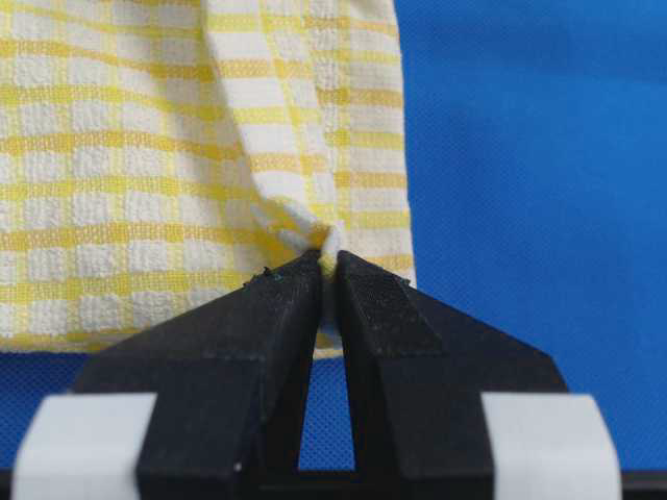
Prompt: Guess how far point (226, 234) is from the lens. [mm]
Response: 182 millimetres

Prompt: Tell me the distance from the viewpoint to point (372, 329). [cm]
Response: 10.6 centimetres

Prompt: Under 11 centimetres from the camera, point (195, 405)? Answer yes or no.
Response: yes

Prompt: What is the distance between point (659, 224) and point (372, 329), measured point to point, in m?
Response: 0.165 metres

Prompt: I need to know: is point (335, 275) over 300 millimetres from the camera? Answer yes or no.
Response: no

